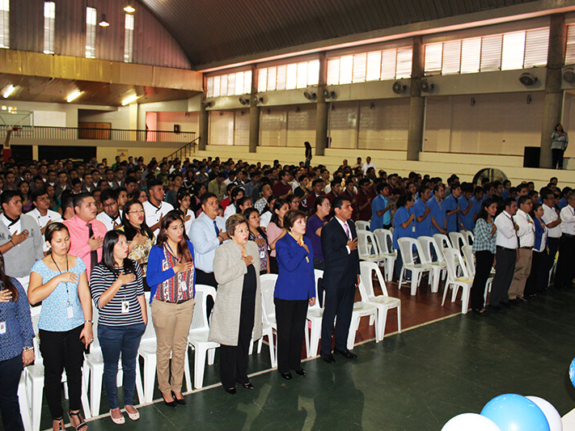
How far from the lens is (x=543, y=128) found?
1453cm

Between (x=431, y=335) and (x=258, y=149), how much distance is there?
66.0ft

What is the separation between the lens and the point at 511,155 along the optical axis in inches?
624

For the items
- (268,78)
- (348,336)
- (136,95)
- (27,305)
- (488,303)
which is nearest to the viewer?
(27,305)

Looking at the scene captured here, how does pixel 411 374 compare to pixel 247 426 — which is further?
pixel 411 374

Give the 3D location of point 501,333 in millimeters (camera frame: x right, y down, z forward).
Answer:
(2709, 1493, 6218)

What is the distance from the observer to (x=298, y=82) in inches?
910

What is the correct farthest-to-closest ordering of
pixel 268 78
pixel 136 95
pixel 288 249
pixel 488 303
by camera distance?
pixel 136 95 > pixel 268 78 > pixel 488 303 > pixel 288 249

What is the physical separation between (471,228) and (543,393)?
5.45 meters

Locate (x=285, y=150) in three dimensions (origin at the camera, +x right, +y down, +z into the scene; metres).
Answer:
(-0.12, -3.17, 23.67)

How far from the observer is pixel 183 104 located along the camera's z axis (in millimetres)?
30968

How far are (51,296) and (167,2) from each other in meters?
24.4

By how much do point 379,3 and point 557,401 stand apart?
52.2 ft

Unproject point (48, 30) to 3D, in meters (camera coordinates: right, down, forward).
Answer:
(-11.54, -8.93, 23.44)

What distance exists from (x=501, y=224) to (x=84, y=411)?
18.5 feet

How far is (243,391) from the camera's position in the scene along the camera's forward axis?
443cm

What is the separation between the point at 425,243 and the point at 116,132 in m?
29.7

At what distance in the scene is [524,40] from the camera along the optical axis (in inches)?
594

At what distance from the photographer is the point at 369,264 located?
19.7 ft

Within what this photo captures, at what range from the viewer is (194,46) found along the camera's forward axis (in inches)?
1070

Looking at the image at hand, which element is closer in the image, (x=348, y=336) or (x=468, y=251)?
(x=348, y=336)

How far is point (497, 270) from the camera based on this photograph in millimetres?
7062

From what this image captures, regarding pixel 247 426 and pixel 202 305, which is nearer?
pixel 247 426
